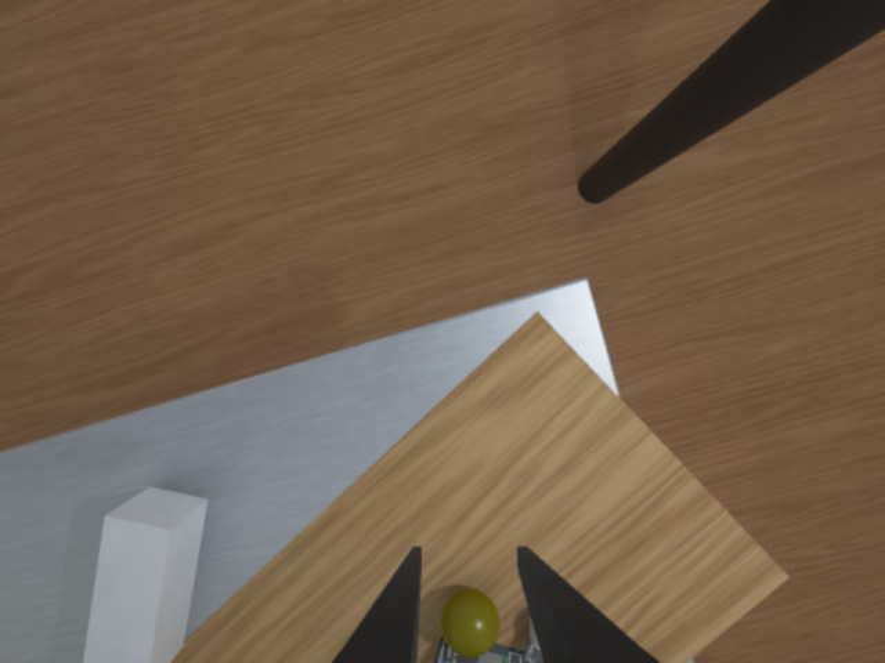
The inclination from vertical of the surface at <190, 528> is 0°.
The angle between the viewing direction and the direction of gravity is 5°.
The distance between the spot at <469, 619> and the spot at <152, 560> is 217 millimetres.
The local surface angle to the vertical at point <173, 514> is 0°.
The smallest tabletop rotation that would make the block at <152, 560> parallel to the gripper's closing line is 79°.
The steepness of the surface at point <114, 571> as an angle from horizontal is 0°.
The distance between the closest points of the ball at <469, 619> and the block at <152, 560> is 190 millimetres.
